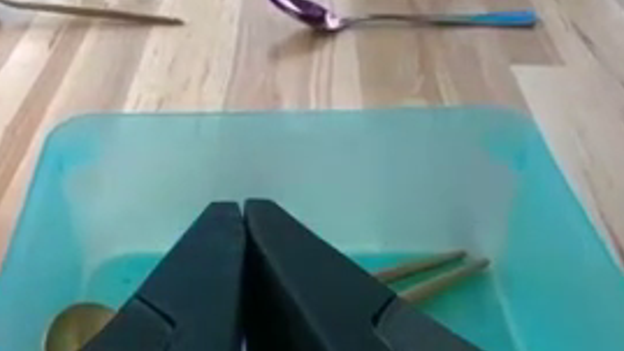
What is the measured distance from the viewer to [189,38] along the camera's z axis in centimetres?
49.1

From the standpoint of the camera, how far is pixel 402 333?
71 millimetres

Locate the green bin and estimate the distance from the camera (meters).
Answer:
(523, 240), 0.303 meters

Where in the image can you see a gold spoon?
(82, 333)

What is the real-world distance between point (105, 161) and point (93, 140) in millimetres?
11

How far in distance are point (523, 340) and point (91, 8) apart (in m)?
0.368

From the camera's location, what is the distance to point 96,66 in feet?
1.499

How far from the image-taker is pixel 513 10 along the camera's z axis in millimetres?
527

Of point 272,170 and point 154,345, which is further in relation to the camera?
point 272,170

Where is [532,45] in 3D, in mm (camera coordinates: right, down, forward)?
(133, -81, 488)

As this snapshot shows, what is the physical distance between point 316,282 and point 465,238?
10.27 inches

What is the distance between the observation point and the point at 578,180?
38.4 centimetres

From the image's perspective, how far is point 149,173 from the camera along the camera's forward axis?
1.013 feet

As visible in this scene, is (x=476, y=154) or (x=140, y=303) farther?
(x=476, y=154)

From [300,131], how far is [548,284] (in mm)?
104

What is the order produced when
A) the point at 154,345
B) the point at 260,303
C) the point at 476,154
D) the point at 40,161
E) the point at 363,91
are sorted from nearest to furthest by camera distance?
the point at 154,345, the point at 260,303, the point at 40,161, the point at 476,154, the point at 363,91

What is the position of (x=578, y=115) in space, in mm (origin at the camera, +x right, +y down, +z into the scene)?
(139, -33, 427)

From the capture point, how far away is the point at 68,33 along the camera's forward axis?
0.490 m

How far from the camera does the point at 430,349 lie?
2.68 inches
